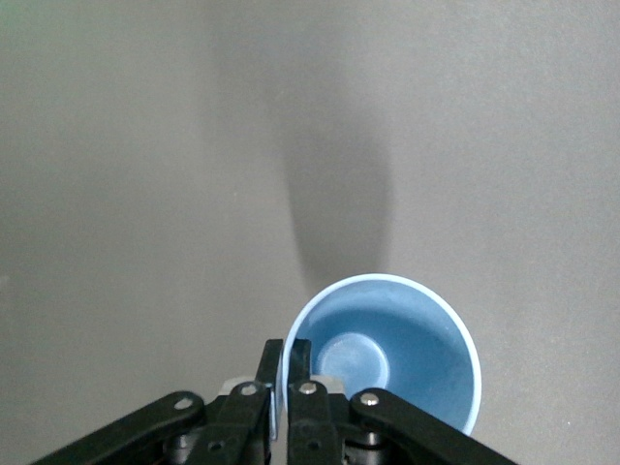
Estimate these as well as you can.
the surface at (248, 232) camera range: 13 inches
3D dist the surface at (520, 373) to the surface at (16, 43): 21 inches
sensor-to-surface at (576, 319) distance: 10 inches
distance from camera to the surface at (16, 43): 14 inches
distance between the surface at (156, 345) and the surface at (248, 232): 6 inches
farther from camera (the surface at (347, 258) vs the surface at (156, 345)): the surface at (156, 345)
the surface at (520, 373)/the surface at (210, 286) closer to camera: the surface at (520, 373)
